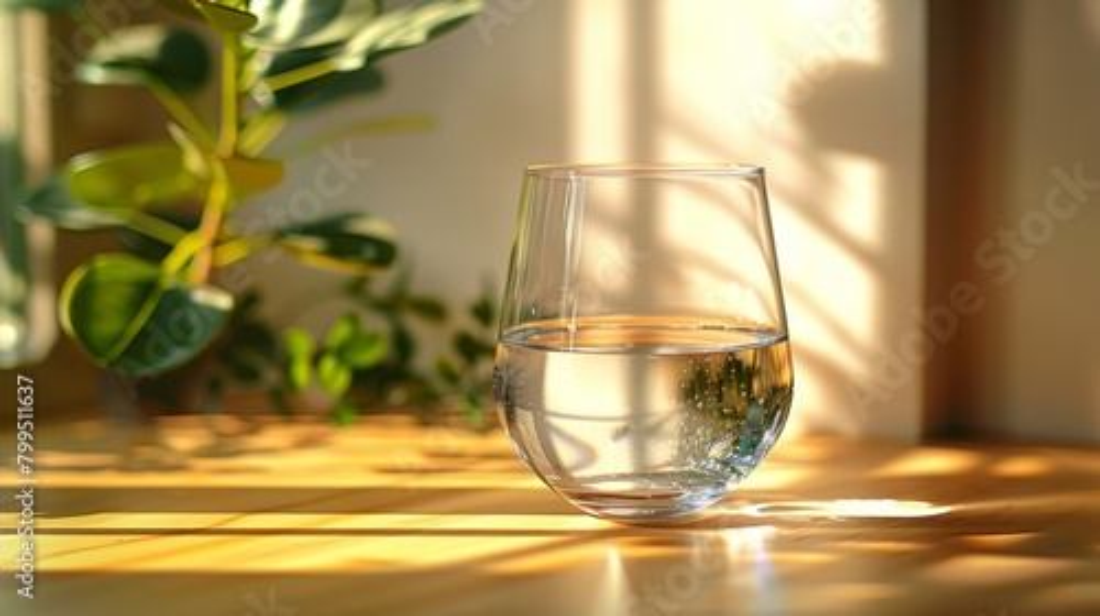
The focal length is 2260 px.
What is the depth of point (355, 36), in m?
0.904
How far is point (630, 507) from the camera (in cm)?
73.6
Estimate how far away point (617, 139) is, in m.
0.947
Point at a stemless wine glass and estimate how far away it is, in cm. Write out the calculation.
Location: (641, 333)
Edges: (641, 518), (645, 166)
Apparent size = sqrt((645 - 641)^2 + (518 - 166)^2) = 352 px
True size ≈ 11.2 cm
Depth = focal length * true size / apparent size = 2260 * 11.2 / 352 = 71.9 cm
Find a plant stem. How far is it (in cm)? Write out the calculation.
Location: (218, 168)
Edges: (203, 282), (234, 36)
Apparent size = sqrt((234 - 203)^2 + (282 - 36)^2) = 248 px
True size ≈ 10.2 cm
Depth = focal length * true size / apparent size = 2260 * 10.2 / 248 = 93.0 cm
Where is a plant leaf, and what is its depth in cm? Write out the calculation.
Location: (139, 315)
Edges: (60, 302), (223, 326)
Apparent size = sqrt((223 - 60)^2 + (326 - 302)^2) = 165 px
True size ≈ 6.3 cm
Depth = focal length * true size / apparent size = 2260 * 6.3 / 165 = 86.3 cm
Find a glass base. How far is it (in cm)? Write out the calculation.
Location: (643, 498)
Edges: (555, 491), (720, 498)
Apparent size = sqrt((720 - 555)^2 + (498 - 491)^2) = 165 px
True size ≈ 5.3 cm
Depth = focal length * true size / apparent size = 2260 * 5.3 / 165 = 72.6 cm
